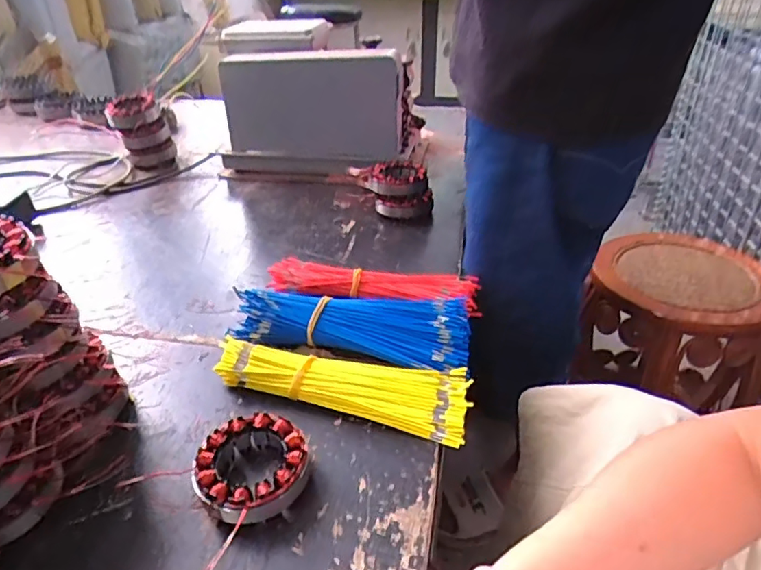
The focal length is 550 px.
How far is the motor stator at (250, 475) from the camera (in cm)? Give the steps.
Endpoints: (192, 470), (310, 470)
Real size ≈ 9.3 cm
Apparent size = 310 - 192 = 118 px
Distance from the camera = focal length × real size / apparent size = 550 × 9.3 / 118 = 43.3 cm
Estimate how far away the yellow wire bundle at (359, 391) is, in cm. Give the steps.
Endpoints: (221, 342), (467, 411)
Real size ≈ 24.0 cm
Apparent size = √((467 - 221)² + (411 - 342)²) = 255 px
Distance from the camera = focal length × real size / apparent size = 550 × 24.0 / 255 = 51.8 cm
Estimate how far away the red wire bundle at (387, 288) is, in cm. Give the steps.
Endpoints: (267, 271), (477, 296)
Real size ≈ 24.8 cm
Apparent size = √((477 - 267)² + (296 - 271)²) = 211 px
Distance from the camera = focal length × real size / apparent size = 550 × 24.8 / 211 = 64.6 cm
